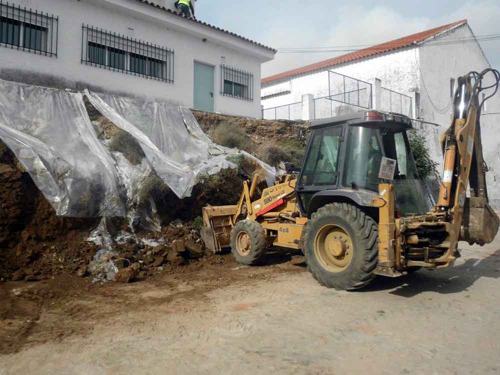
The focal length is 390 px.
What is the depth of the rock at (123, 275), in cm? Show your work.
Edge pixels: (114, 278), (136, 273)
Actual size ~ 33.7 cm
Size in the image = sqrt((136 - 114)**2 + (278 - 273)**2) = 23 px
Depth = focal length * actual size / size in the image = 390 * 33.7 / 23 = 571.4 cm
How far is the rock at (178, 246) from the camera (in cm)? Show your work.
Edge pixels: (170, 245), (185, 245)
Actual size ~ 25.6 cm
Size in the image = 185 - 170 = 15 px
Depth = focal length * actual size / size in the image = 390 * 25.6 / 15 = 665.6 cm
